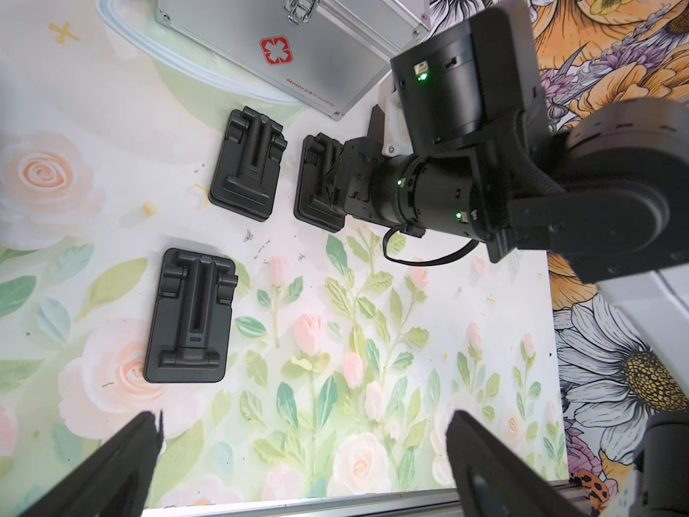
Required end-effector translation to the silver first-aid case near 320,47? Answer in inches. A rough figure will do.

1 in right, 5 in up, 14 in forward.

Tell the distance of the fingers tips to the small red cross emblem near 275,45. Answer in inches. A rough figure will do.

15 in.

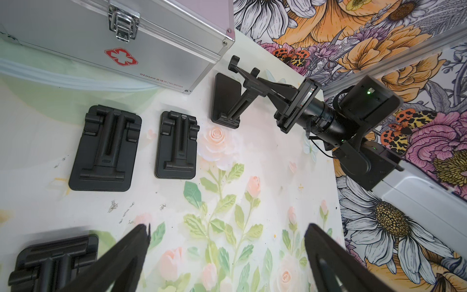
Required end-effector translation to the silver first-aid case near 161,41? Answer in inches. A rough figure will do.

4 in left, 4 in up, 7 in forward.

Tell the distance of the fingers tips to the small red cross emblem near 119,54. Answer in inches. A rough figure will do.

11 in.

